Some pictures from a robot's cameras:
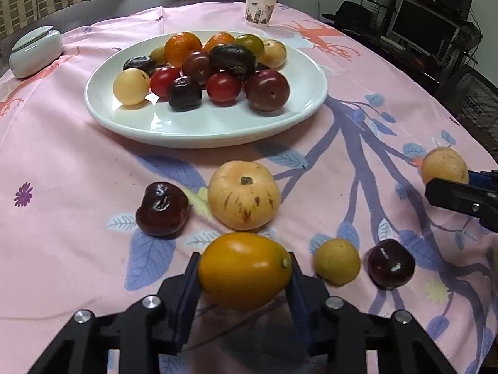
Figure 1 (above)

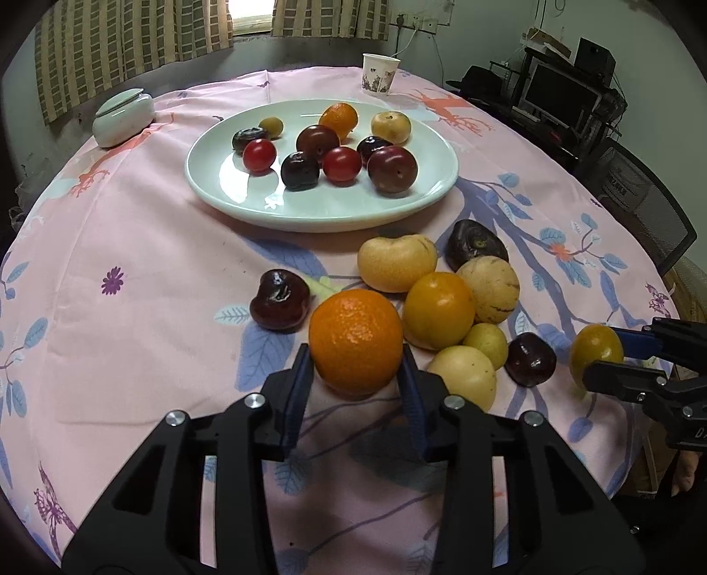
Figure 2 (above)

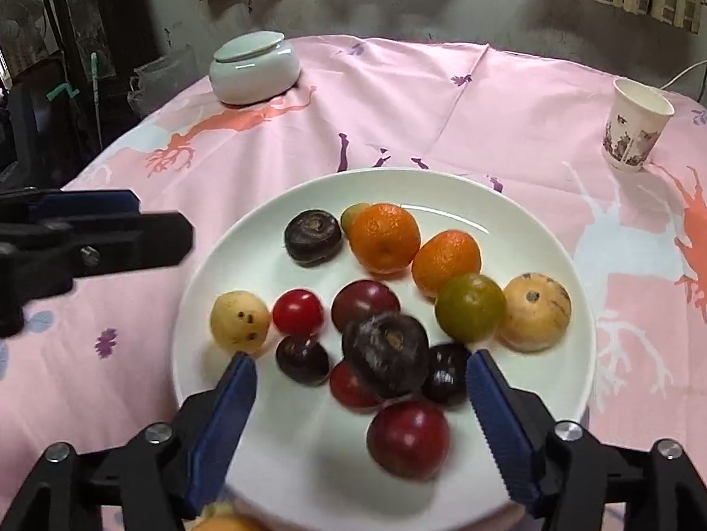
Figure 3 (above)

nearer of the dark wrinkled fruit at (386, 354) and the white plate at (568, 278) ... The dark wrinkled fruit
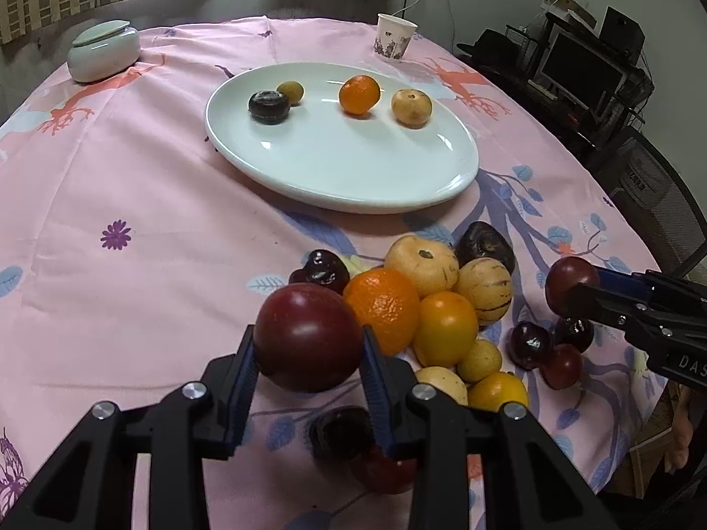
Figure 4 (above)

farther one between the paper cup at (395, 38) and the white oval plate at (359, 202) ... The paper cup
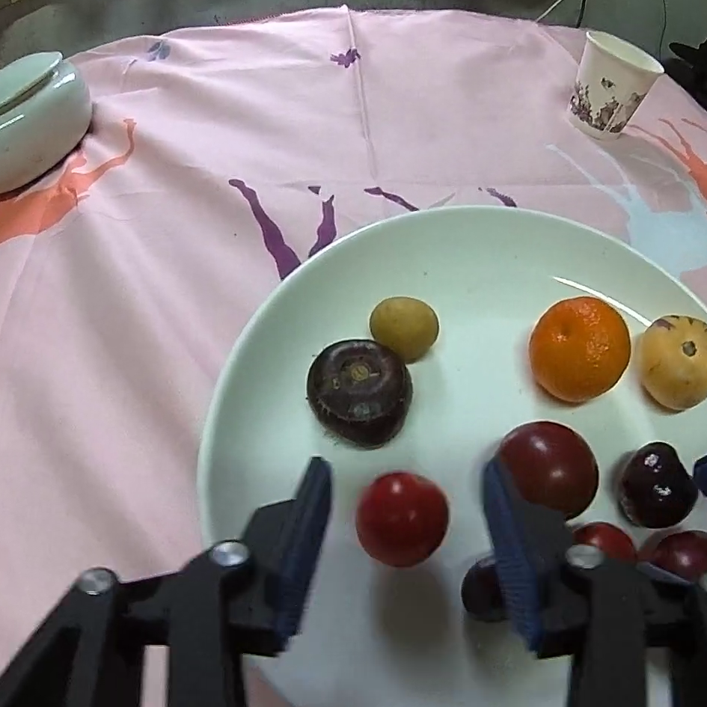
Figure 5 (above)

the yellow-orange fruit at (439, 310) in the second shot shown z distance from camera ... 0.118 m
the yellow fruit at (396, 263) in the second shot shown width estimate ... 0.030 m
